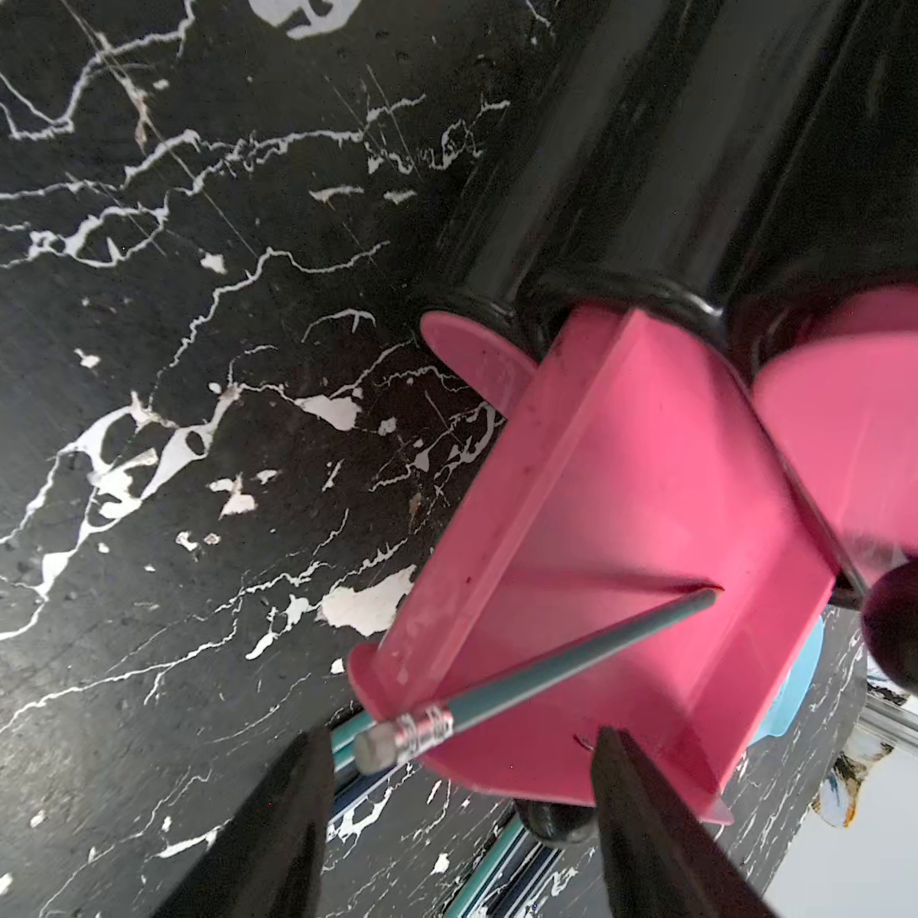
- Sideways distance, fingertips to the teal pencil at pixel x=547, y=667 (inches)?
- Right by 0.7 in.
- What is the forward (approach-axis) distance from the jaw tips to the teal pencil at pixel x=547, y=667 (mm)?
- 28 mm.
